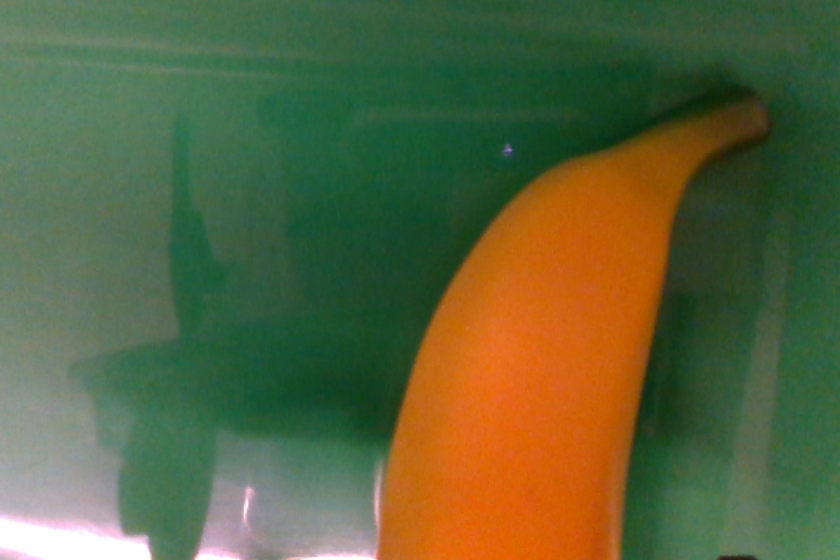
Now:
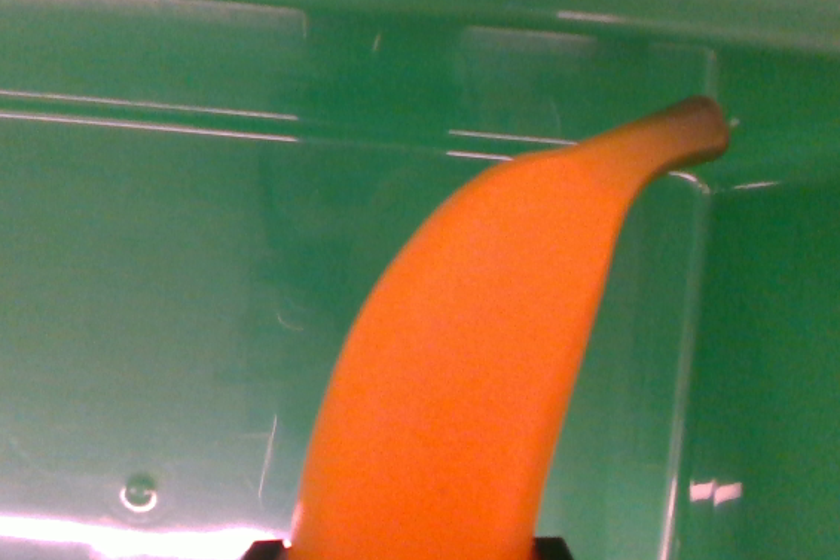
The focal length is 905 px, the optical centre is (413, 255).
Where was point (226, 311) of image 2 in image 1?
[120, 276]
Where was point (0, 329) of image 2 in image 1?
out of view
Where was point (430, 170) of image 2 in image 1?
[508, 1]
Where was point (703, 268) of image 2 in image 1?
out of view
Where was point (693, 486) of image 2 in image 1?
out of view
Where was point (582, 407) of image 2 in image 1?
[788, 454]
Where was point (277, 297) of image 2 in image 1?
[217, 251]
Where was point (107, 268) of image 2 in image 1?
out of view
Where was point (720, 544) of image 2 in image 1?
out of view
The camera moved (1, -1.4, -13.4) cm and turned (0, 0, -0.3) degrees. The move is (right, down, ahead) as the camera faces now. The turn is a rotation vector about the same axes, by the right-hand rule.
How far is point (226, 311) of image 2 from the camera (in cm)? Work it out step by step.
In image 1: (120, 276)
Lens distortion: small
Without the rotation = (120, 276) rotated by (0, 0, 0.3) degrees = (120, 274)
Shift in x = 120 - 226 = -106 px
Pixels from centre = 120 - 413 = -293 px
Depth = (focal length * move right - pixels from centre * move ahead) / shift = (905 * 1 - (-293) * (-13.4)) / (-106) = (905 - 3926.2) / (-106) = -3021.2 / (-106) = 28.5 cm
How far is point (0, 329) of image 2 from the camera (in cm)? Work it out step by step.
In image 1: out of view, so can't triangulate
Estimated depth ~ 28.1 cm
